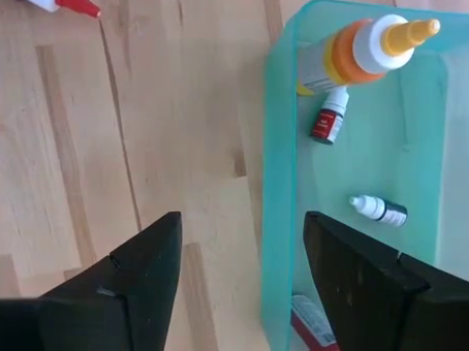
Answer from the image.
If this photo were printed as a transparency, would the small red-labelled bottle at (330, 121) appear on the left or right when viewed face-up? right
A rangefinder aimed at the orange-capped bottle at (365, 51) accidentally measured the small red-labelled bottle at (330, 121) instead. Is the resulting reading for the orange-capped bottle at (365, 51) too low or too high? too high
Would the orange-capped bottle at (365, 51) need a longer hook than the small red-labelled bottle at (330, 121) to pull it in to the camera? no
